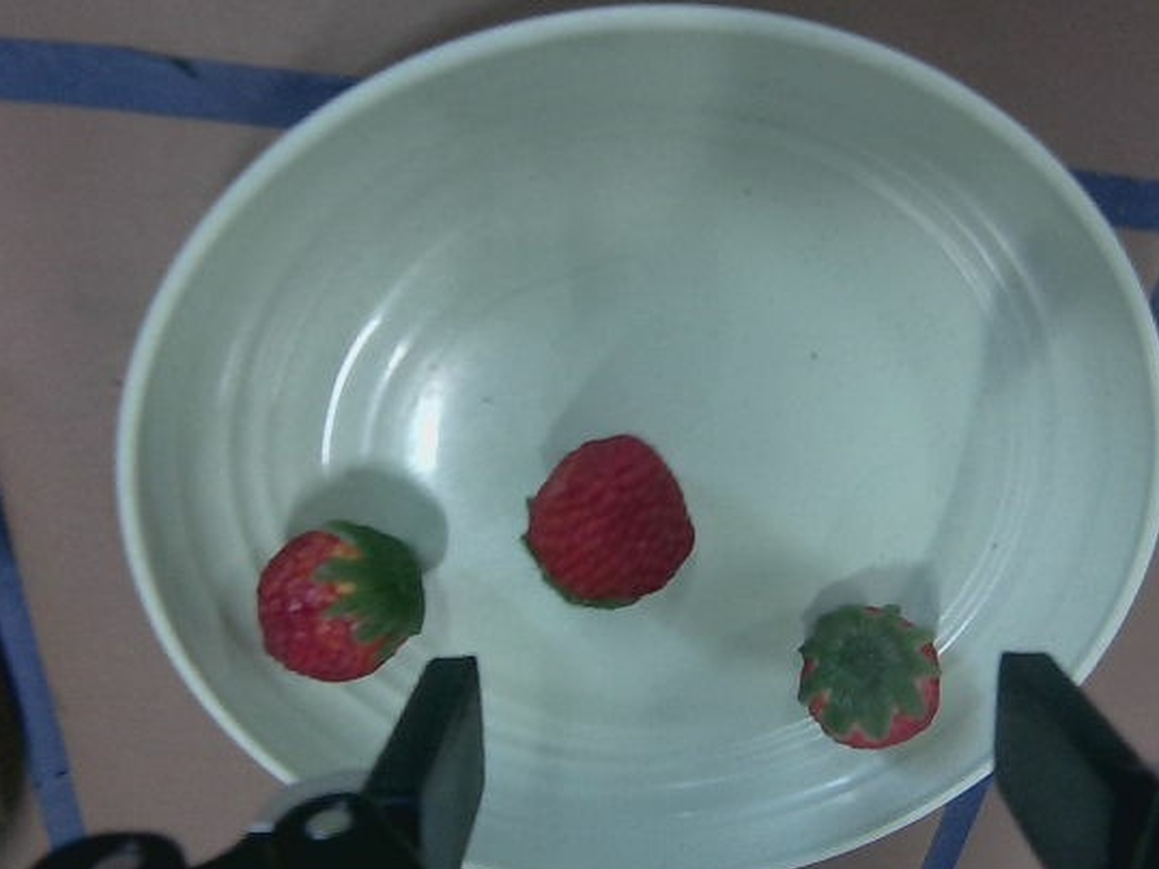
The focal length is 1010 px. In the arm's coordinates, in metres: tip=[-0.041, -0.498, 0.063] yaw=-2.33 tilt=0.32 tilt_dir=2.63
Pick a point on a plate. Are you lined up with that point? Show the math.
Plate: at (738, 237)
Spot straight below the gripper: (702, 492)
Gap right in the picture ~ 0.007 m
Gap up in the picture ~ 0.055 m
Picture right, in the arm's axes = (cos(yaw), sin(yaw)) = (cos(-2.33), sin(-2.33)) = (-0.688, -0.725)
Picture up, in the arm's axes = (-sin(yaw), cos(yaw)) = (0.725, -0.688)
Move = gap right * picture right + gap up * picture up = 0.007 * (-0.688, -0.725) + 0.055 * (0.725, -0.688) = (0.035, -0.043) m
New position = tip + move = (-0.041, -0.498) + (0.035, -0.043) = (-0.006, -0.541) m
Length of the move = sqrt(0.035**2 + (-0.043)**2) = 0.055 m
Lined up (within 0.02 m)? 0.055 >= 0.02, so no
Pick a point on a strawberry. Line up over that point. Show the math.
Strawberry: at (340, 599)
Spot straight below the gripper: (702, 492)
Gap right in the picture ~ -0.070 m
Gap up in the picture ~ -0.005 m
Picture right, in the arm's axes = (cos(yaw), sin(yaw)) = (cos(-2.33), sin(-2.33)) = (-0.688, -0.725)
Picture up, in the arm's axes = (-sin(yaw), cos(yaw)) = (0.725, -0.688)
Move = gap right * picture right + gap up * picture up = -0.070 * (-0.688, -0.725) + (-0.005) * (0.725, -0.688) = (0.045, 0.054) m
New position = tip + move = (-0.041, -0.498) + (0.045, 0.054) = (0.004, -0.444) m
Length of the move = sqrt(0.045**2 + 0.054**2) = 0.070 m
Lined up already (within 0.02 m)? 0.070 >= 0.02, so no
